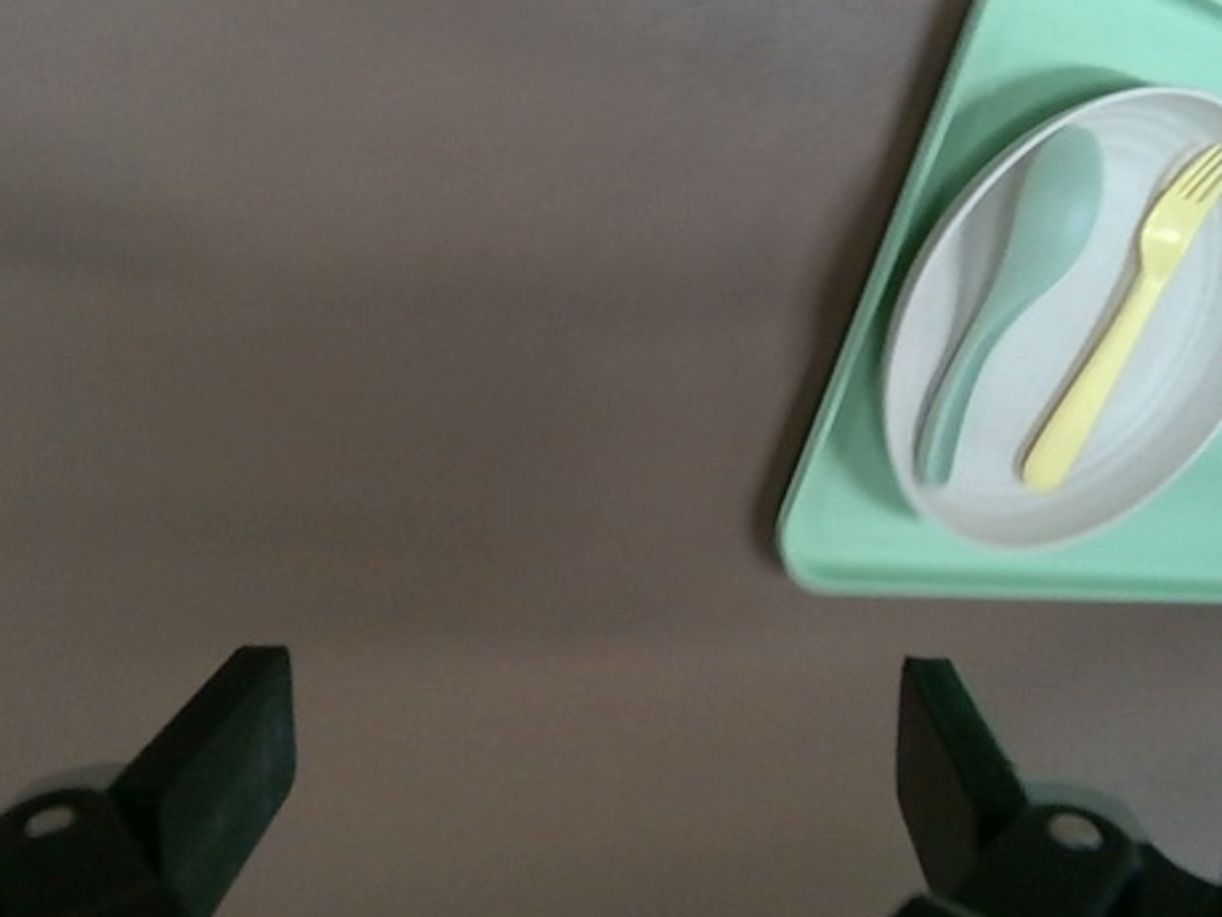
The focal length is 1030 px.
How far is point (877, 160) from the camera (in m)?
0.366
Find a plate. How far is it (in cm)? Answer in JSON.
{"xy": [1204, 338], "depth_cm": 45.4}
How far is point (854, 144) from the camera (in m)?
0.360
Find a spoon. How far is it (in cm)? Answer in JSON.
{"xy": [1058, 205], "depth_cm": 36.3}
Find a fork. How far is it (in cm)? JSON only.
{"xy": [1194, 192], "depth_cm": 41.3}
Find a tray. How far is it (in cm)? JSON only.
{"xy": [1074, 19], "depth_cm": 37.3}
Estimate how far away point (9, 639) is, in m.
0.312
